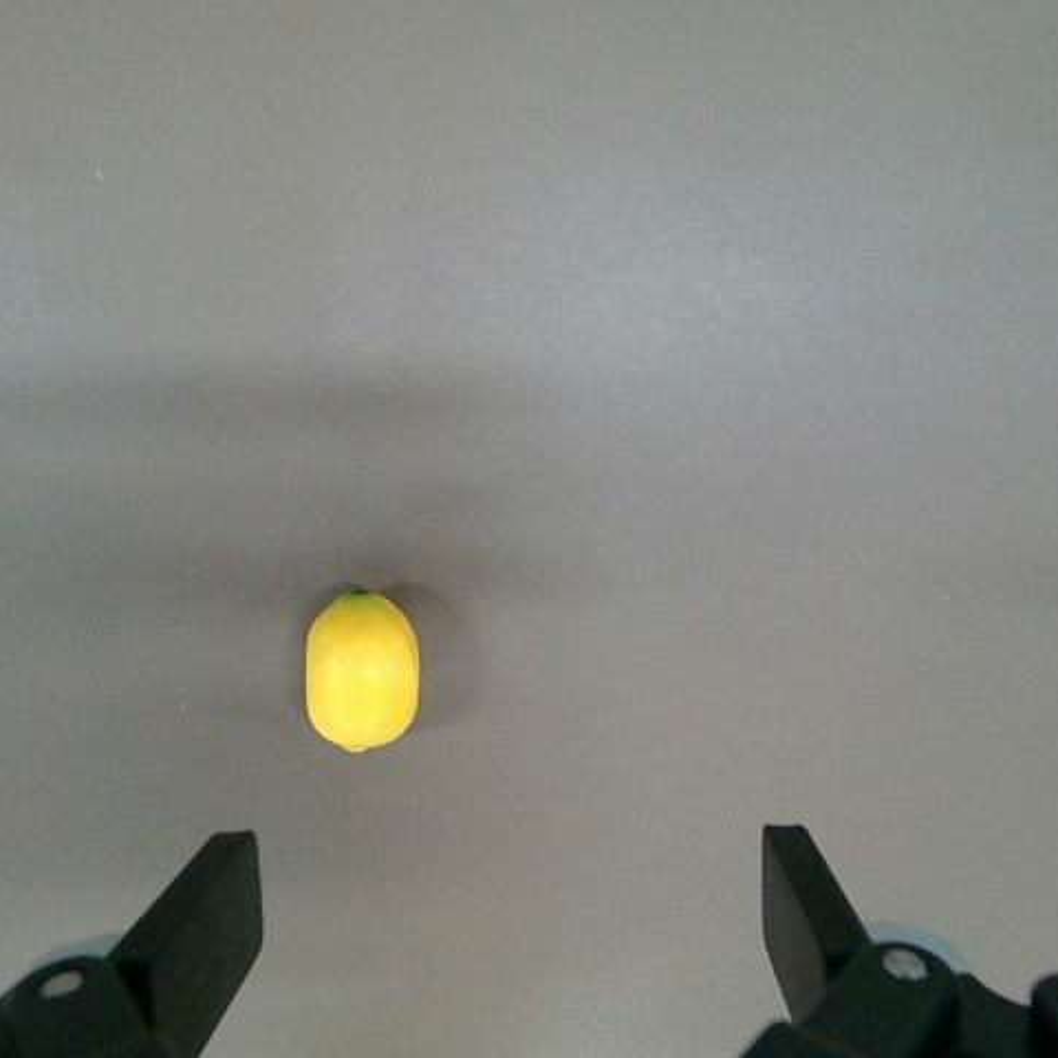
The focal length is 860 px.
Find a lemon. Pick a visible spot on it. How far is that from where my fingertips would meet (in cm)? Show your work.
Where the fingertips would meet: at (511, 843), depth ≈ 16.4 cm
Lemon: at (364, 649), depth ≈ 44.1 cm
Ahead = object depth − fingertip depth = 44.1 − 16.4 = 27.7 cm
Right of the fingertips ≈ -9.4 cm
Down from the fingertips ≈ 0.1 cm
Distance = √(ahead² + right² + down²) = √(27.7² + (-9.4)² + 0.1²) = 29.3 cm
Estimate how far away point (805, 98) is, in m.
0.447
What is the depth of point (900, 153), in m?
0.455
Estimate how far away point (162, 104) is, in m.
0.430
